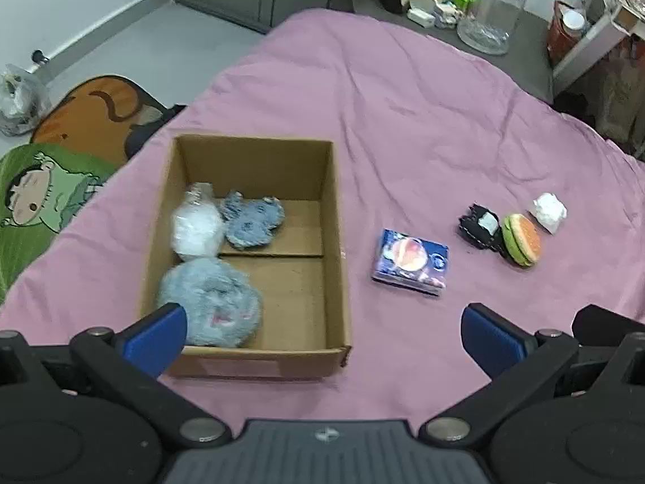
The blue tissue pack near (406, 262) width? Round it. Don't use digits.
Seven centimetres.

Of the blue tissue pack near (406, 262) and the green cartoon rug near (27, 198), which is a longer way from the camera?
The green cartoon rug.

